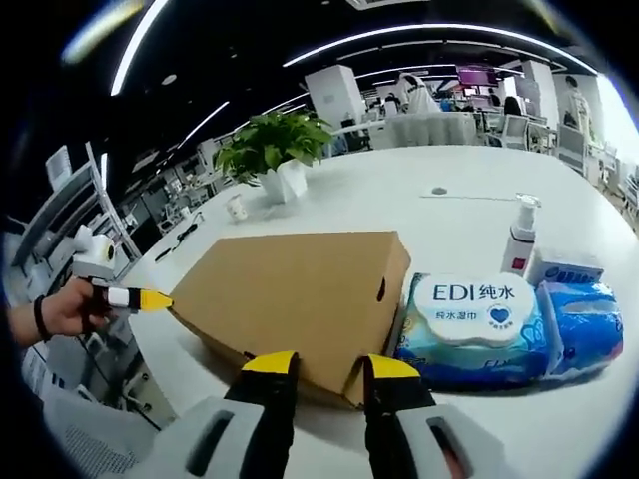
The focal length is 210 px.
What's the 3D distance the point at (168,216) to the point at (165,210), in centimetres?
43.8 cm.
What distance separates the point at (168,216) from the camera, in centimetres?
411.2 cm.
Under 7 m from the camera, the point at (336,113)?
Yes.
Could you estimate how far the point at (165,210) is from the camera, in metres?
4.289 m.
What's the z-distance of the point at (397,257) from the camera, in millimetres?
168 mm.
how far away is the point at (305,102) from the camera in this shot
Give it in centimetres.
472.7 cm.
